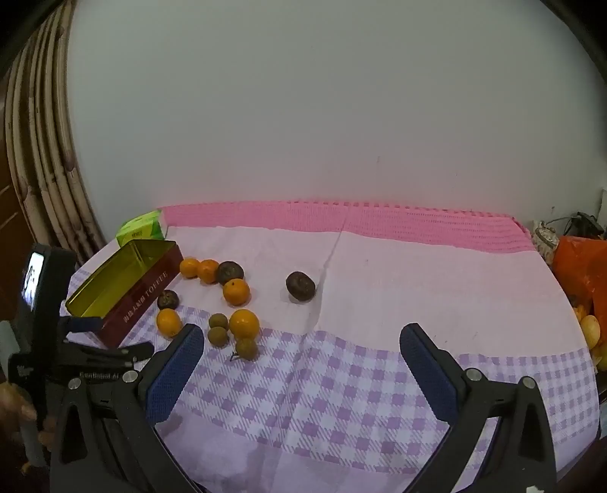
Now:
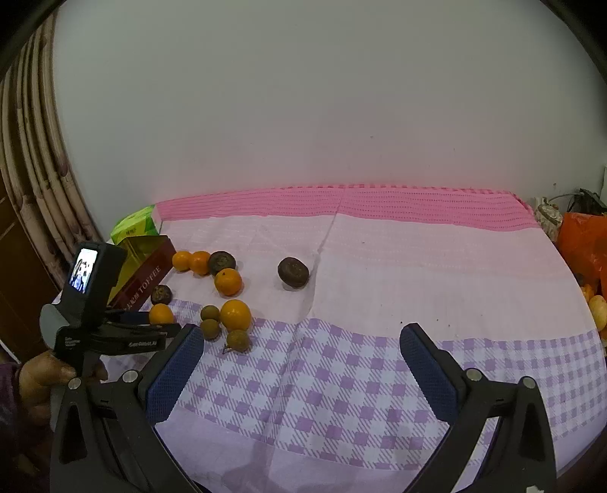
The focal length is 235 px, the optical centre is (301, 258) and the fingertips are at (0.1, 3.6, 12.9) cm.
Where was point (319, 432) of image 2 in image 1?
[324, 436]
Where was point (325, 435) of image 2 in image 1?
[330, 439]
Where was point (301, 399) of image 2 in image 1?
[307, 405]
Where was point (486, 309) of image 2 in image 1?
[482, 327]
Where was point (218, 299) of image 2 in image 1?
[226, 308]
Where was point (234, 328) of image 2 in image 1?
[243, 337]
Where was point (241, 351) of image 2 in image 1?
[248, 359]
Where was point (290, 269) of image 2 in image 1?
[297, 282]
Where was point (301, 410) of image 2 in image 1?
[307, 416]
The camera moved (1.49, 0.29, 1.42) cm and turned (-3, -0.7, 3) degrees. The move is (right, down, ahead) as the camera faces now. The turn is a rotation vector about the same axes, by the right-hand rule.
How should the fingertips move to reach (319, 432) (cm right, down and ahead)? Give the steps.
Same point in image 1: (324, 436)
Lens distortion: too large to triangulate
Depth: about 15.1 cm
Right of the camera: about 1.4 cm
Down from the camera: about 14.1 cm
Offset = (right, down, depth) - fingertips = (1.4, 14.1, 15.1) - (0.1, 3.6, 12.9) = (1.3, 10.5, 2.2) cm
Would closing now pinch that exact spot? no
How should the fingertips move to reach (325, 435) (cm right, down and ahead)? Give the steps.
Same point in image 1: (330, 439)
Lens distortion: too large to triangulate
Depth: about 14.9 cm
Right of the camera: about 2.0 cm
Down from the camera: about 14.3 cm
Offset = (right, down, depth) - fingertips = (2.0, 14.3, 14.9) - (0.1, 3.6, 12.9) = (1.9, 10.7, 2.0) cm
Would closing now pinch that exact spot? no
